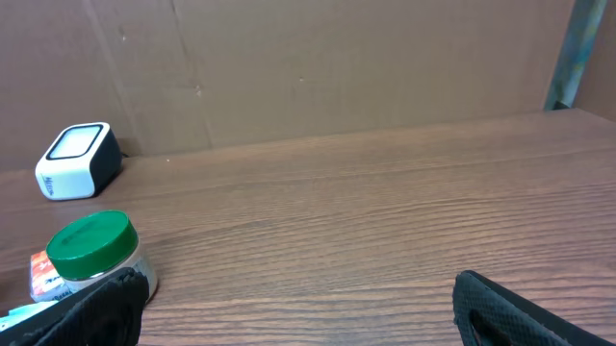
Say whether the arm needs to shift left or right to align with the green-lidded jar.

left

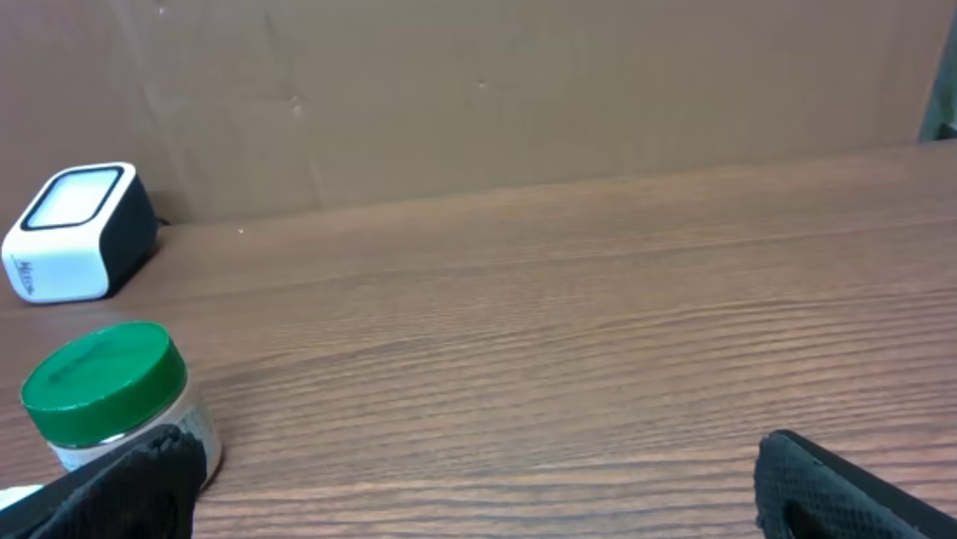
Say whether the arm needs to shift left or right to align with the green-lidded jar.

left

